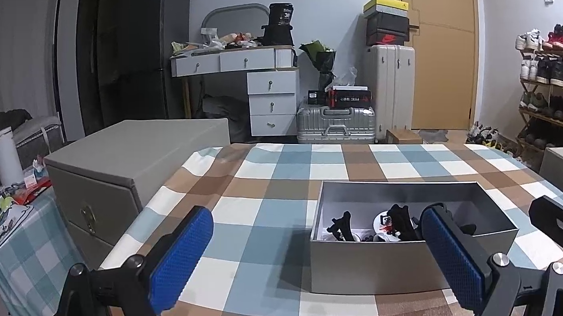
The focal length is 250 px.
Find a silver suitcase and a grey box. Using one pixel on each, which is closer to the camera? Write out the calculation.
Silver suitcase: at (320, 125), depth ≈ 147.7 cm
Grey box: at (404, 267), depth ≈ 16.6 cm
Compare the depths: 16.6 < 147.7
Answer: grey box
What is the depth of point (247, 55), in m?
1.561
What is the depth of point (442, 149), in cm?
52.1
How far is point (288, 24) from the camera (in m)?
1.590
